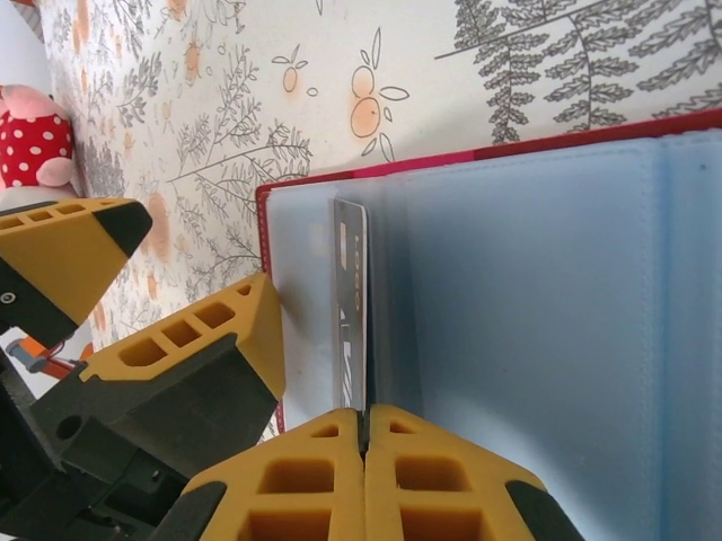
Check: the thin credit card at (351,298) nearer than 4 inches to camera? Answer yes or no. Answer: No.
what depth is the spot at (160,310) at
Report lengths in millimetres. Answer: 321
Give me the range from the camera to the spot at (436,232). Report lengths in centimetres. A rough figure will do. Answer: 11
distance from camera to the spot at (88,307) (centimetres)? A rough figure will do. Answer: 21
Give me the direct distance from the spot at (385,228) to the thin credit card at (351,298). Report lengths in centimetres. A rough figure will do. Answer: 2
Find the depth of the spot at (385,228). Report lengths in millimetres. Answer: 124
